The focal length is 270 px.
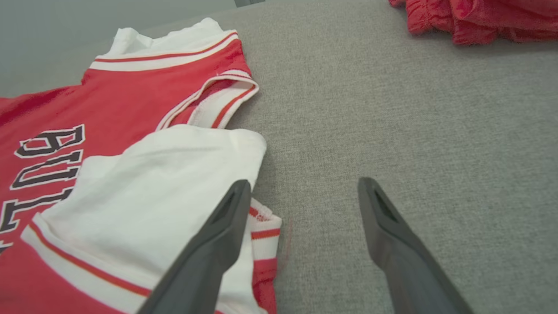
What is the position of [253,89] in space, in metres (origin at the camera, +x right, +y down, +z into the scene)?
(-0.019, -0.052, 0.213)

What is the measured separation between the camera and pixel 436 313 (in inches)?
2.26

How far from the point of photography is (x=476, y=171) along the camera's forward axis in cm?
14.1

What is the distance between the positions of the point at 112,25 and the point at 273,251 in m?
0.83

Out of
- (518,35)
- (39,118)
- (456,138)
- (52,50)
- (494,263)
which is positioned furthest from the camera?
(52,50)

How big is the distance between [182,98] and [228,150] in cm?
8.5

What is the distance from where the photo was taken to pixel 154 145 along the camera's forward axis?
0.542 feet

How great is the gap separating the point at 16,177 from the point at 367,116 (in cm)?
27.0

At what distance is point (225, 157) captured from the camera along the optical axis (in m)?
0.16

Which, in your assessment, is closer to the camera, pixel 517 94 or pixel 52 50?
pixel 517 94

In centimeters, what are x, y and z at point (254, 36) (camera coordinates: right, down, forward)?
(-2.5, -12.5, 28.9)

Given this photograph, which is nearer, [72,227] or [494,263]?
[494,263]

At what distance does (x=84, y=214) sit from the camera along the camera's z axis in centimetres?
15.7

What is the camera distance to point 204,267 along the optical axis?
0.07 meters

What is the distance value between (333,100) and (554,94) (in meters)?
0.14

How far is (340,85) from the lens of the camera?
8.03 inches

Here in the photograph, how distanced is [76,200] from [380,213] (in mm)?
169

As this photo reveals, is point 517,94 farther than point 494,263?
Yes

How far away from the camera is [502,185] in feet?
0.44

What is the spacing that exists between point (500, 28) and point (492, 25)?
19mm

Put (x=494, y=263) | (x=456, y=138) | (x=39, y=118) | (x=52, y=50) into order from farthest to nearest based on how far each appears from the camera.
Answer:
(x=52, y=50), (x=39, y=118), (x=456, y=138), (x=494, y=263)

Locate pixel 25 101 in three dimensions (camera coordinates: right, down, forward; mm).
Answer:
(-251, -55, 276)

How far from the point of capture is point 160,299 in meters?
0.06
